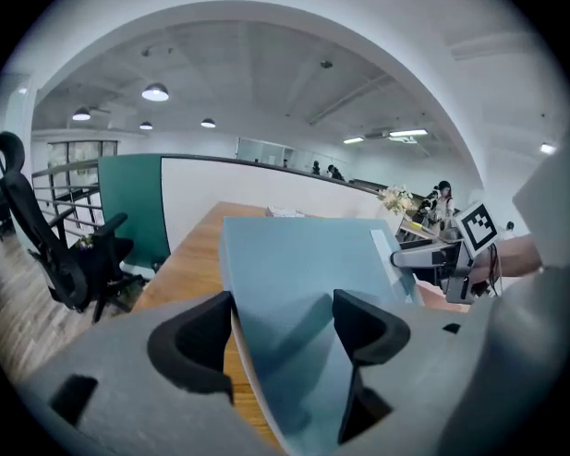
Q1. Calculate the distance from the surface at 164,181 to the surface at 404,228. Answer in a sentence.
A1. The distance separating the surface at 164,181 and the surface at 404,228 is roughly 2.37 meters.

Q2. Depth to the surface at 294,147, please. Tell me briefly.
A2. The depth of the surface at 294,147 is 5.27 meters.

Q3. Tell me how far it is between the surface at 194,105 and the surface at 187,126. Answer in a sentence.
A3. The surface at 187,126 lies at a distance from the surface at 194,105 of about 0.84 meters.

Q4. Which of the surface at 164,181 or the surface at 187,126 is the shorter distance from the camera? Answer in a sentence.
A4. For the surface at 164,181 versus the surface at 187,126, closer to the camera is the surface at 164,181.

Q5. Between the surface at 208,201 and the surface at 404,228, which is nearer the lens? Answer in a sentence.
A5. Weighing the surface at 404,228 against the surface at 208,201 for camera distance, the nearer is the surface at 208,201.

Q6. What distance separates the surface at 236,133 from the camera? Answer in a sentence.
A6. The surface at 236,133 appears at a camera distance of 4.65 meters.

Q7. What is the direct line distance between the surface at 236,133 and the surface at 294,147? Answer in a sentence.
A7. The estimated distance from the surface at 294,147 to the surface at 236,133 is 2.39 meters.

Q8. is the camera less than 2.7 meters away from the surface at 194,105
Return a boolean.
A8. false

